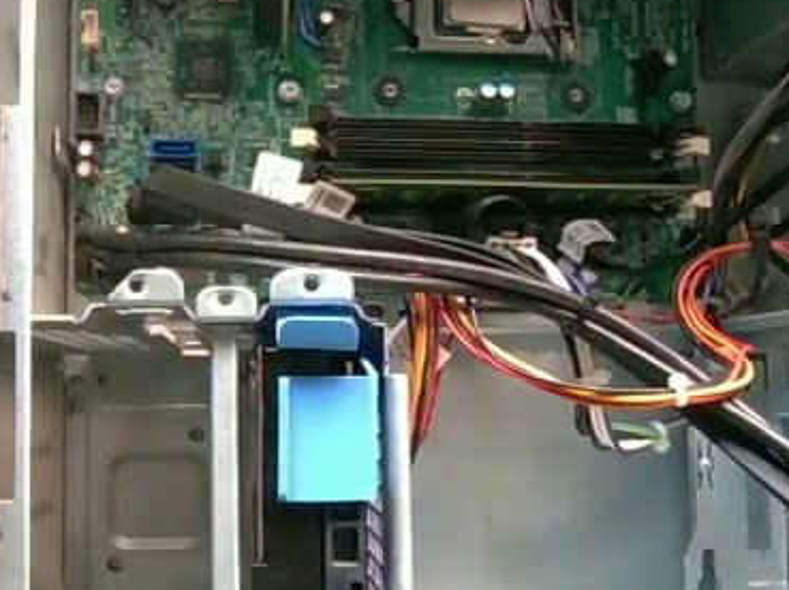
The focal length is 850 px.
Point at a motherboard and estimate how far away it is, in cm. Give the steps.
Location: (432, 7)
Endpoints: (75, 32), (693, 32)
Apparent size = 693 − 75 = 618 px
Real size ≈ 24.5 cm
Distance from the camera = focal length × real size / apparent size = 850 × 24.5 / 618 = 33.7 cm
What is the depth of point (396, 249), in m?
0.26
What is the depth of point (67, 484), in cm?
31.8
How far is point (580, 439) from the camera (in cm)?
34.3
